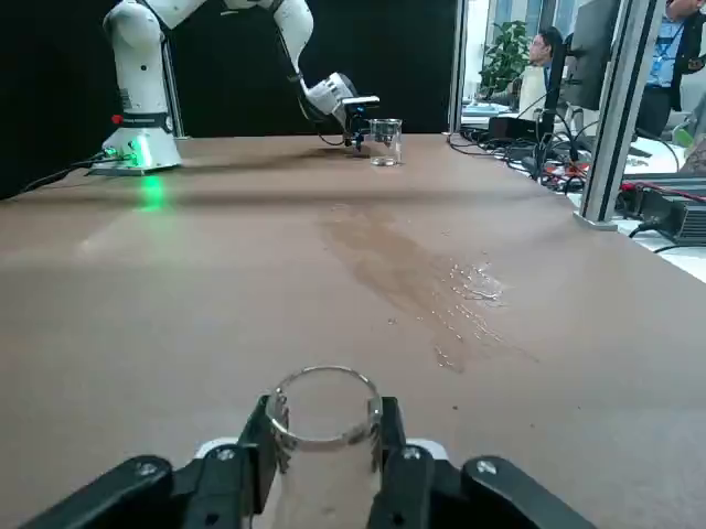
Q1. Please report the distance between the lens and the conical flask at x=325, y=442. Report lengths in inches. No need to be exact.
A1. 5

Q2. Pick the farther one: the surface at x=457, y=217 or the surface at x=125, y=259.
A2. surface at x=457, y=217

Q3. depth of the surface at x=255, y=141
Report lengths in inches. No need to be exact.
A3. 67

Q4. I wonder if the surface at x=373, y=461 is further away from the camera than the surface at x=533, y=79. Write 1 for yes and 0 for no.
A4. 0

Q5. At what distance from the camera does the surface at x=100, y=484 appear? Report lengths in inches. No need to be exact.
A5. 4

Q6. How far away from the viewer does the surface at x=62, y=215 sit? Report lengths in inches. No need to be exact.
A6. 32

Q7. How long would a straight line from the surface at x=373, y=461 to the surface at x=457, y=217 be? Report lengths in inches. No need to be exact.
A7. 27

